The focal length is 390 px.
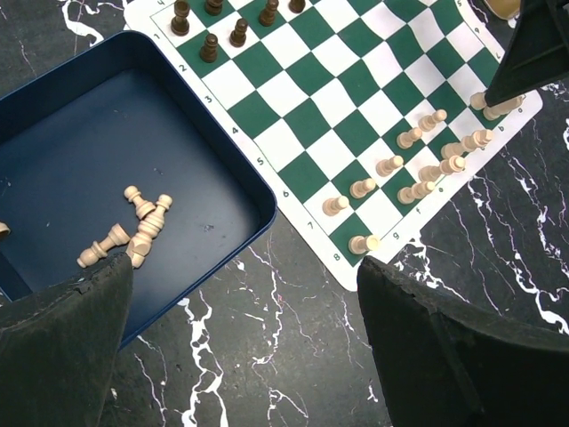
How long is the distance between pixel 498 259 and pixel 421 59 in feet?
0.734

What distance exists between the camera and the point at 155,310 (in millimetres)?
298

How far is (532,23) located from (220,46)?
25.9 cm

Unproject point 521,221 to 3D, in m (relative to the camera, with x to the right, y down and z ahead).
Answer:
(0.250, 0.008, 0.429)

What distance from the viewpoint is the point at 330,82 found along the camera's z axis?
384 mm

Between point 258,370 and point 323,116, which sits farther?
point 323,116

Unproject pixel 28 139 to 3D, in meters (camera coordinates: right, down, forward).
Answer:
(-0.206, -0.060, 0.291)

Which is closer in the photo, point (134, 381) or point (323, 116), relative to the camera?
point (134, 381)

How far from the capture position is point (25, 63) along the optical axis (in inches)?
11.87

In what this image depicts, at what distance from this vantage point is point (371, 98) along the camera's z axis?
0.396 meters

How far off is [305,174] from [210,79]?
0.404ft

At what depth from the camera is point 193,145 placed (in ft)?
1.088

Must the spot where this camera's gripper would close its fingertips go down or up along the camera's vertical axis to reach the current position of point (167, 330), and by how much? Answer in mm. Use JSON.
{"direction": "down", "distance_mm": 75}

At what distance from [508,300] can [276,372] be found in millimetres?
252

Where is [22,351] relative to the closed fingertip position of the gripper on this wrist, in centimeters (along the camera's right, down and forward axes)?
(-3.6, 0.8, -7.7)

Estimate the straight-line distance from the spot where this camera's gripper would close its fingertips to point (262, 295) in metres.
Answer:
0.188

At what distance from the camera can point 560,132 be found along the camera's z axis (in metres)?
0.469

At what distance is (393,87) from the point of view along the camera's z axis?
1.334ft

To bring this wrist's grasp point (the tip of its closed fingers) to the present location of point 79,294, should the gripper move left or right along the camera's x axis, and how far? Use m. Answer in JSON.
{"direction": "left", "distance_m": 0.038}

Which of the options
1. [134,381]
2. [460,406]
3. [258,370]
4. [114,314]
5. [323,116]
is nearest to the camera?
[460,406]

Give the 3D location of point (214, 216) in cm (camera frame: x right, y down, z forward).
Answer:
(-6.0, 0.3, 32.6)

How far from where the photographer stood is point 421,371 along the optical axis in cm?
9.7

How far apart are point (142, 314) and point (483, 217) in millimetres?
347

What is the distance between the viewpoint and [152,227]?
29.5cm

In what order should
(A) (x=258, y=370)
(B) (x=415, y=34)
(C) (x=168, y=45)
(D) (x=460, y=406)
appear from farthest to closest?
(B) (x=415, y=34), (C) (x=168, y=45), (A) (x=258, y=370), (D) (x=460, y=406)

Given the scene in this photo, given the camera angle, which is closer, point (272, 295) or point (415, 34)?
point (272, 295)

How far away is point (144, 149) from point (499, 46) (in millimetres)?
415
